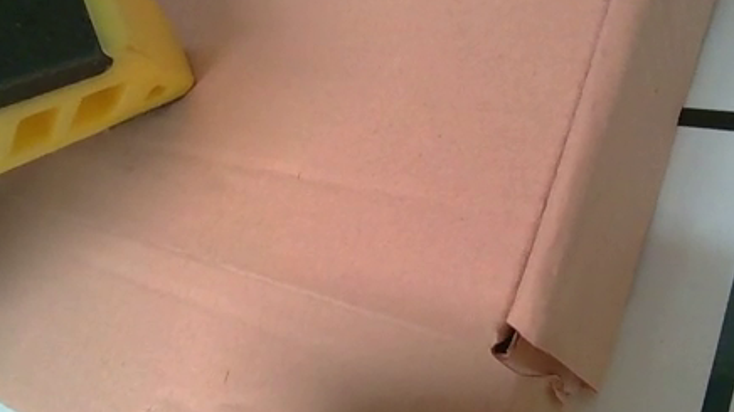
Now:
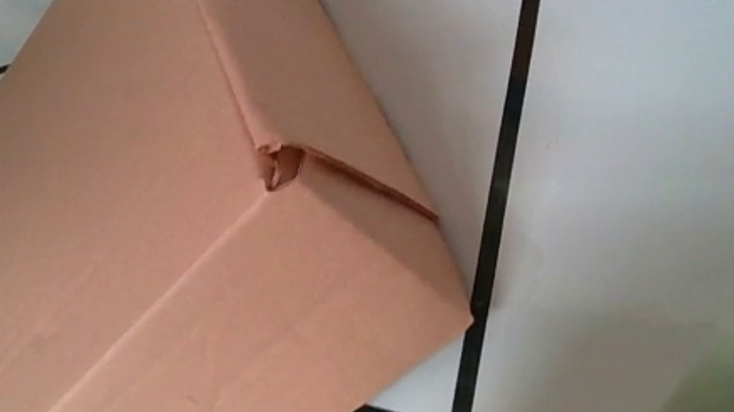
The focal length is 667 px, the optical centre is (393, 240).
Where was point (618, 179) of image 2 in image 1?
out of view
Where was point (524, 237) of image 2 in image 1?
out of view
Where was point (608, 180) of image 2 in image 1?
out of view
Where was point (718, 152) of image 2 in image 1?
out of view
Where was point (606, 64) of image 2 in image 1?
out of view
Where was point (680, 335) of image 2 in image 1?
out of view
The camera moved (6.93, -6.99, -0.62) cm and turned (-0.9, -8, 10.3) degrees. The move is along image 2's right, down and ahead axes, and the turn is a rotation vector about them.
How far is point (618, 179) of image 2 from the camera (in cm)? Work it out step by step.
Match in image 1: out of view, so can't triangulate
Estimated depth ≈ 10.6 cm
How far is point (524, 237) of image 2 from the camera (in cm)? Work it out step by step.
Match in image 1: out of view, so can't triangulate
Estimated depth ≈ 11.4 cm
